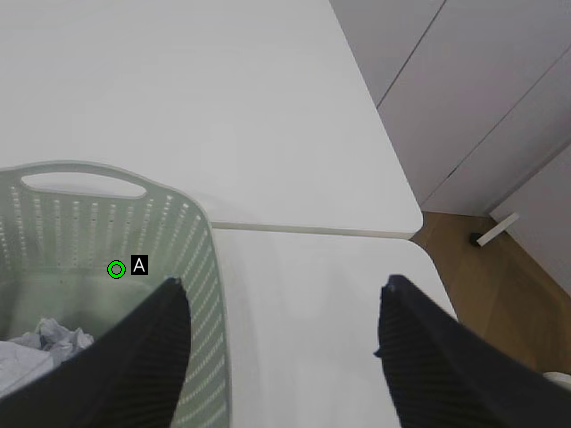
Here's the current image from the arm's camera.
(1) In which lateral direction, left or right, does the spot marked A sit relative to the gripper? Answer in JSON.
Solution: {"estimate": "left"}
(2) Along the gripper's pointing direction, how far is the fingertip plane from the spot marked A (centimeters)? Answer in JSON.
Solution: {"estimate_cm": 17.2}
